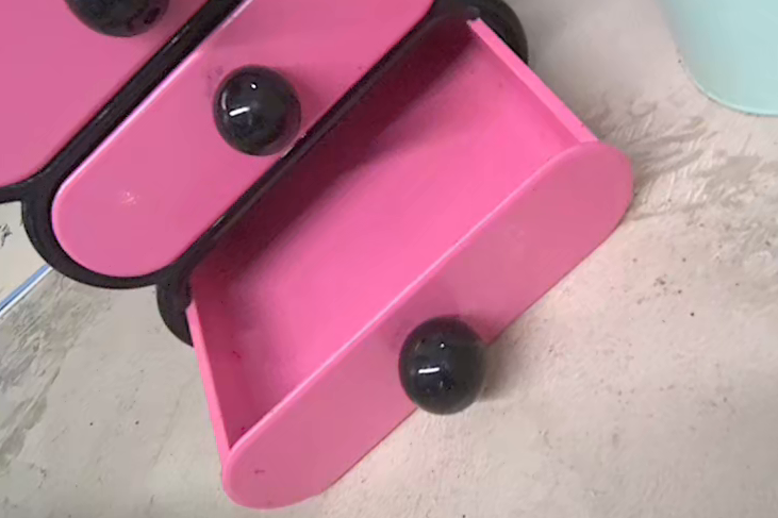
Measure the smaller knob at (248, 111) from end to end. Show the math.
True size ≈ 2.9 cm
Edges: (214, 111), (299, 111)
Size in pixels = 299 - 214 = 85 px
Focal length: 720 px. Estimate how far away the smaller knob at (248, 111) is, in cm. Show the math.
Depth = focal length × true size / size in pixels = 720 × 2.9 / 85 = 24.6 cm
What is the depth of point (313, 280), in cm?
32.8
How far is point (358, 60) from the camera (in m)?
0.283
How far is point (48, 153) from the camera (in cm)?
25.0
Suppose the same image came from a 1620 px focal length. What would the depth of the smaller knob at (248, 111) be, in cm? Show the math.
Depth = focal length × true size / size in pixels = 1620 × 2.9 / 85 = 55.3 cm
